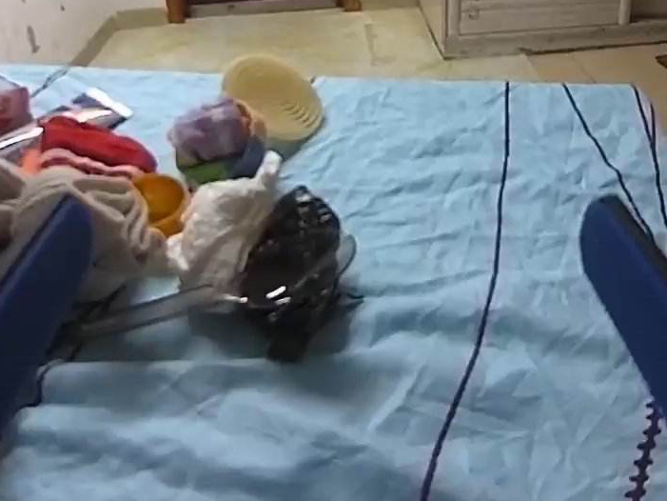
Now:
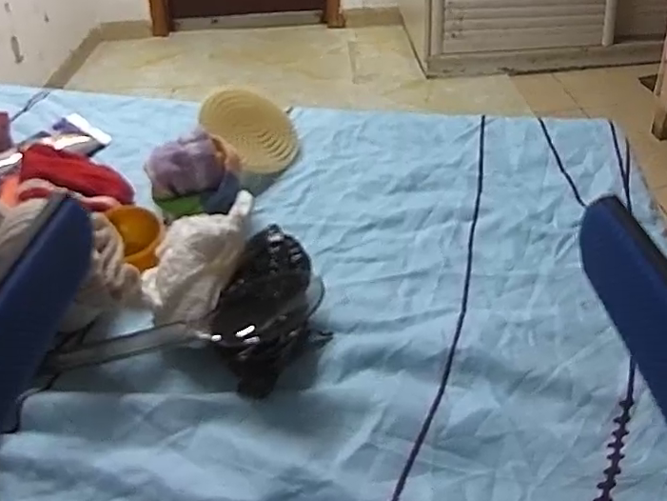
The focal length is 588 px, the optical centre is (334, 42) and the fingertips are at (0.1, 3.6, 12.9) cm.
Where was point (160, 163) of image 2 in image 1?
[184, 130]
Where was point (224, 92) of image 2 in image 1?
[247, 60]
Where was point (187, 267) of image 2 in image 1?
[214, 230]
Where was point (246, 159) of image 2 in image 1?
[271, 125]
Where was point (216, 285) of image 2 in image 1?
[244, 246]
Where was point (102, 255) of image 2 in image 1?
[127, 219]
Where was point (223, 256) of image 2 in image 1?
[251, 217]
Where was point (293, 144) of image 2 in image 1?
[317, 112]
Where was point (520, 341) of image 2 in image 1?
[554, 300]
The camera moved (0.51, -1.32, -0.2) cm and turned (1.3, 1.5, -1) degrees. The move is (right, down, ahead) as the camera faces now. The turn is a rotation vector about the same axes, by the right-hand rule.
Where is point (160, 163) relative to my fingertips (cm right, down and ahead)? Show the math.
In image 1: (184, 130)
Lens distortion: too large to triangulate
Depth ~ 30.5 cm
Right of the camera ~ -9.5 cm
Down from the camera ~ 6.6 cm
From the fingertips = (right, down, depth) - fingertips = (-9.5, 6.6, 30.5) - (0.1, 3.6, 12.9) = (-9.6, 3.0, 17.6) cm
Between the fingers? no
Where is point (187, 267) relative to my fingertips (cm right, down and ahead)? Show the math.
In image 1: (214, 230)
Lens distortion: too large to triangulate
Depth ~ 23.2 cm
Right of the camera ~ -6.3 cm
Down from the camera ~ 9.6 cm
From the fingertips = (right, down, depth) - fingertips = (-6.3, 9.6, 23.2) - (0.1, 3.6, 12.9) = (-6.4, 6.0, 10.3) cm
Between the fingers? no
